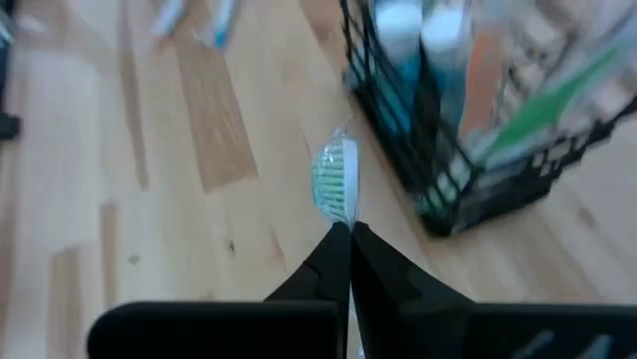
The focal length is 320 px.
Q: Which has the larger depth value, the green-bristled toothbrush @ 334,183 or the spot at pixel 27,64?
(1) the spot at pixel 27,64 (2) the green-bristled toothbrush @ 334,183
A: (1) the spot at pixel 27,64
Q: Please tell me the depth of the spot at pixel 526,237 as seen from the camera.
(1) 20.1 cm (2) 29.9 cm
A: (1) 20.1 cm
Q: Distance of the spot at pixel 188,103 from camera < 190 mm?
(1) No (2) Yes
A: (1) No
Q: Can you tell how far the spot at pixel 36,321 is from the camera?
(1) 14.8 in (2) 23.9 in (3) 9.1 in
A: (3) 9.1 in
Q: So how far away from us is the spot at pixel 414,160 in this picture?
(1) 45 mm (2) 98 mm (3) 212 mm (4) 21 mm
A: (3) 212 mm
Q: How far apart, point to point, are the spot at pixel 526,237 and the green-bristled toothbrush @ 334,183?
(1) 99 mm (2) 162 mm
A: (2) 162 mm
